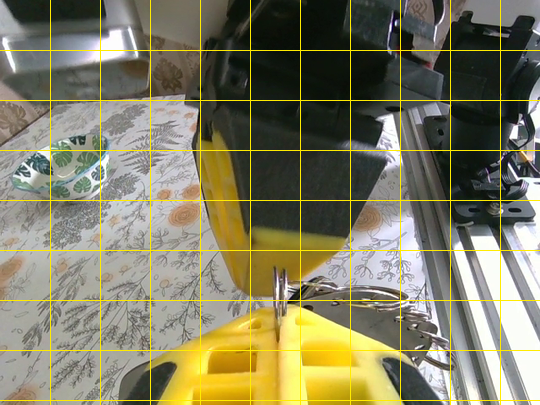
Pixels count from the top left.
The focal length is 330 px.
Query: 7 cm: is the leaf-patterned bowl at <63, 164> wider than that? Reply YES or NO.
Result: YES
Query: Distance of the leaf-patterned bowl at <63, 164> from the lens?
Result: Approx. 46.7 cm
